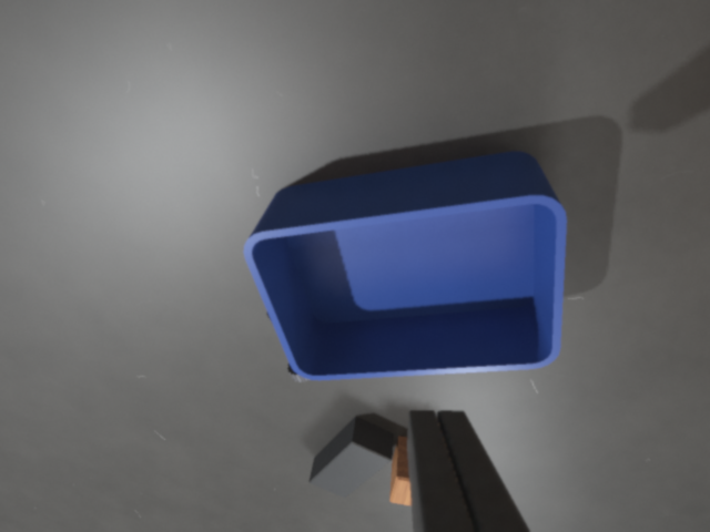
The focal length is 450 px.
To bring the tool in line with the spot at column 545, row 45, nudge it right.
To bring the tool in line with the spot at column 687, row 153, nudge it right.
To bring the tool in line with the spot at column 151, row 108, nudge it left.
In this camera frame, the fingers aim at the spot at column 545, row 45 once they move up.
